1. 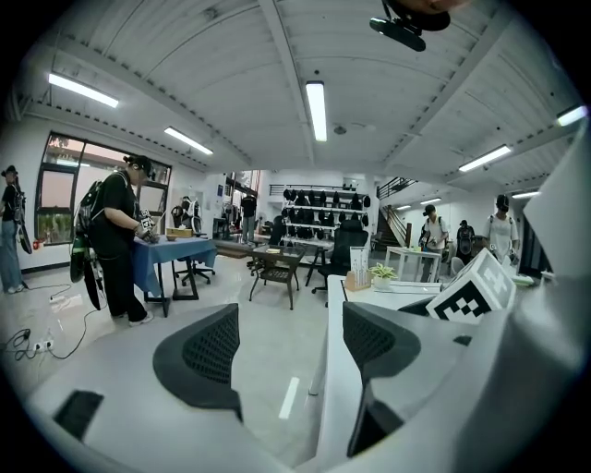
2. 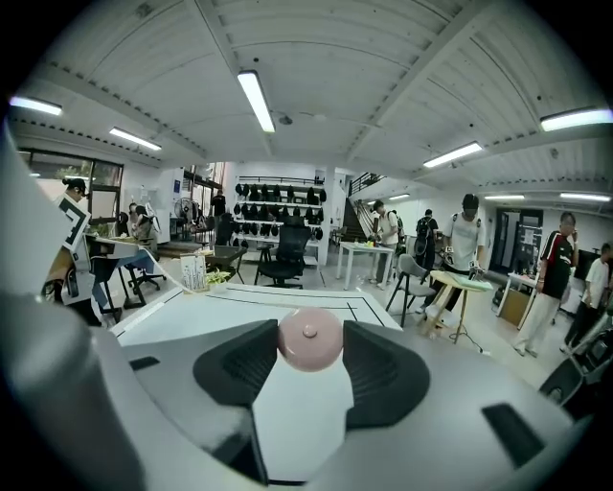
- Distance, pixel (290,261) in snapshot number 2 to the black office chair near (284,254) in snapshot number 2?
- approximately 0.16 meters
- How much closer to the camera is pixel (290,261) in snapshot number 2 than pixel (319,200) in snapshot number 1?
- 0.89 meters
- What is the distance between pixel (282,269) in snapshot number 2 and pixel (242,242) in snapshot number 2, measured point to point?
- approximately 1.76 meters
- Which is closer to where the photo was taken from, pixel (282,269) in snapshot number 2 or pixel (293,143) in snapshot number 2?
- pixel (282,269) in snapshot number 2
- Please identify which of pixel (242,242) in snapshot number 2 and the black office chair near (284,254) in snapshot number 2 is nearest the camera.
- the black office chair near (284,254) in snapshot number 2
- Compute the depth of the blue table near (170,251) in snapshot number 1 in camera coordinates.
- approximately 0.98 meters
